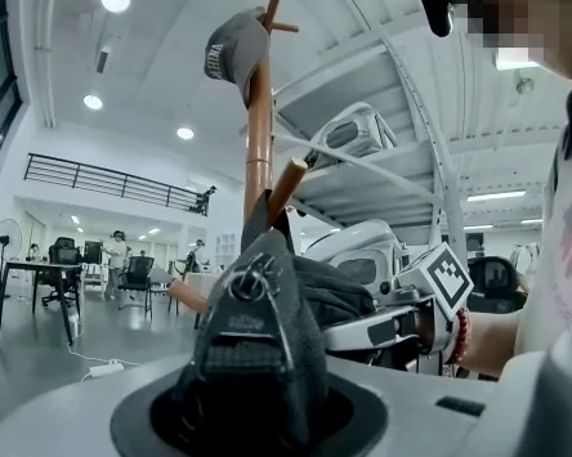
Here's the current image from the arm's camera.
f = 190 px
Question: Would the spot at (x=251, y=290) be more than 0.04 m from the camera in this shot? Reply YES or NO.
Answer: YES

Question: In three-dimensional space, how far apart are the spot at (x=293, y=412) and the spot at (x=128, y=112)?
Answer: roughly 6.15 m

Question: checking depth order, the spot at (x=86, y=246) or the spot at (x=128, y=112) nearer the camera?
Answer: the spot at (x=86, y=246)

Question: depth of the spot at (x=104, y=170)
Answer: roughly 3.77 m

Question: From this vantage point, how far off is the spot at (x=293, y=412)?
Answer: roughly 0.06 m

